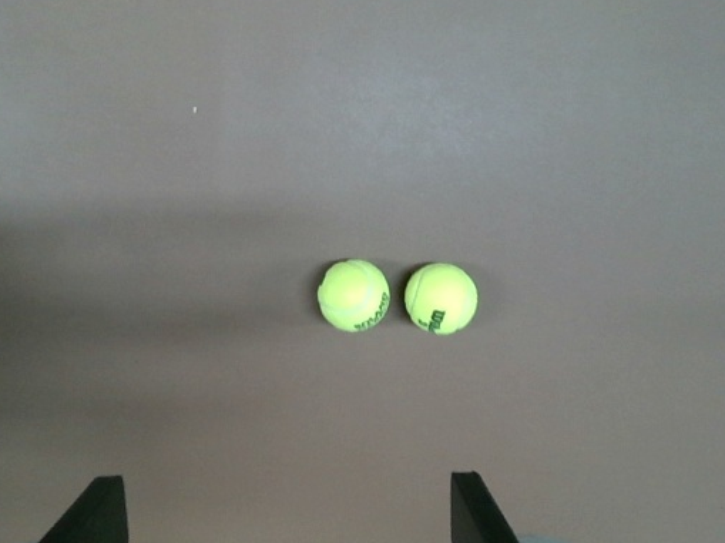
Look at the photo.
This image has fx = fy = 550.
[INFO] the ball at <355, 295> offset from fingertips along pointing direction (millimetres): 331
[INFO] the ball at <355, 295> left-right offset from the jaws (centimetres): 4.0 to the right
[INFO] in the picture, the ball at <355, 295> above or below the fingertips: above
